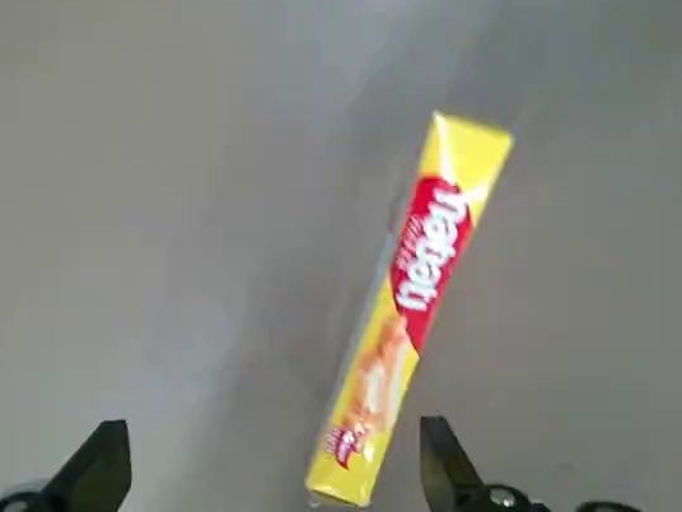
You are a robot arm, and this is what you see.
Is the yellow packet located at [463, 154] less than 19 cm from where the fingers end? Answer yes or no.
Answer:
yes
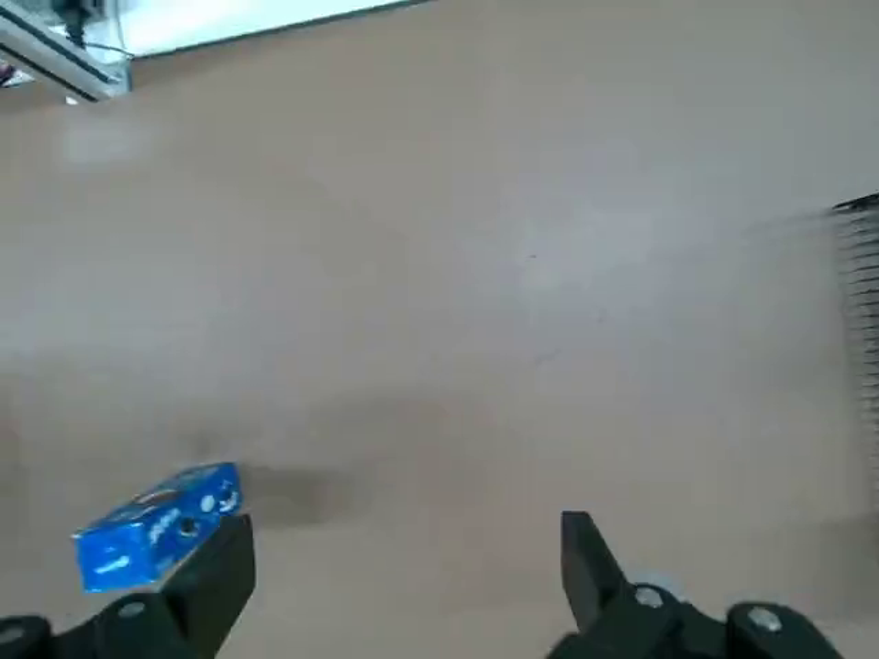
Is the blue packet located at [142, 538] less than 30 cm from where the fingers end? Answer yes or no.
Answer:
no
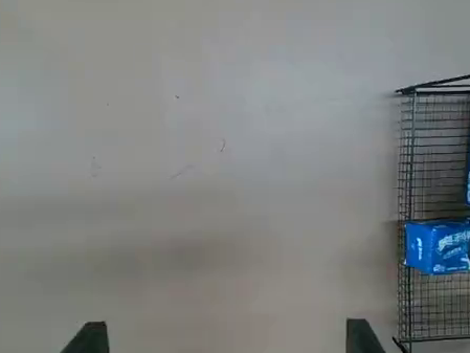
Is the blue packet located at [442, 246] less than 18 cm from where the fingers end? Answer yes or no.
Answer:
no
